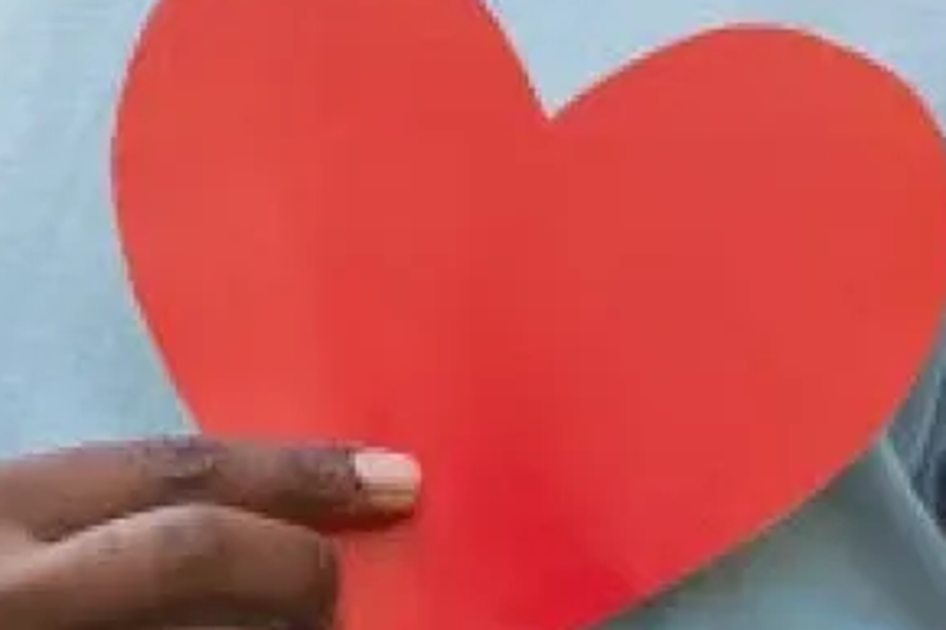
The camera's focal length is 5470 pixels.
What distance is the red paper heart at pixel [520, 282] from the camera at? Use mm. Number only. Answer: 1299
